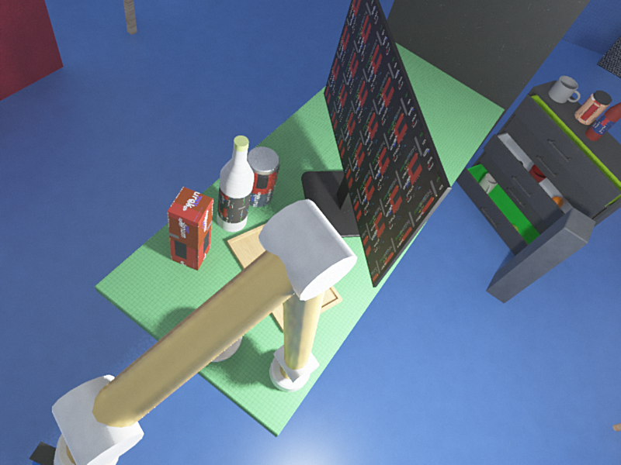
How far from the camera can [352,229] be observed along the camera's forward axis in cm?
128.5

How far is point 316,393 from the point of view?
1.868 meters

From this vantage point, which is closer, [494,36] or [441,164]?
[441,164]

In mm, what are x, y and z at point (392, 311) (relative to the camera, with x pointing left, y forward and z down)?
(-364, 2123, 350)

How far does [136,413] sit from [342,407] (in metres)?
1.506

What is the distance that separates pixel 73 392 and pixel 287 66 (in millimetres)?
2613

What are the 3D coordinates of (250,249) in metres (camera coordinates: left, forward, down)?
(0.151, 1.197, 0.044)

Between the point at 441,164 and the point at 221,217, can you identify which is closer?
the point at 441,164

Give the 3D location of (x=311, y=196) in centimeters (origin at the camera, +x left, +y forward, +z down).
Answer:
(-0.3, 131.4, -9.9)

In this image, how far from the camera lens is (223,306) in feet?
1.466

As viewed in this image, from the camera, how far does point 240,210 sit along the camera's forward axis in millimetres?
1140

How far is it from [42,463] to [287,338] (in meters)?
0.351

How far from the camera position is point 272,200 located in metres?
1.292

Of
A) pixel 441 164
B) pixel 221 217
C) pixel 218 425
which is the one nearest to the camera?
pixel 441 164

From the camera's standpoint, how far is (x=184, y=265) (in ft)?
3.742

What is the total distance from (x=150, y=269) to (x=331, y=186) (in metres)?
0.537

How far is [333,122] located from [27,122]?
169.5 cm

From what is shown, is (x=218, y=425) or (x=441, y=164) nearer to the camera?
(x=441, y=164)

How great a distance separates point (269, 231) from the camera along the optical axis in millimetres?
438

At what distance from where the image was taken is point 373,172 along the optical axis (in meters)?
1.048

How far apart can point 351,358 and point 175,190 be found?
1098 mm

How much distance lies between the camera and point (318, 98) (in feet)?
5.040

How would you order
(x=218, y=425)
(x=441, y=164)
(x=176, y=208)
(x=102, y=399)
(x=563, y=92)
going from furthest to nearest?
(x=563, y=92) → (x=218, y=425) → (x=176, y=208) → (x=441, y=164) → (x=102, y=399)
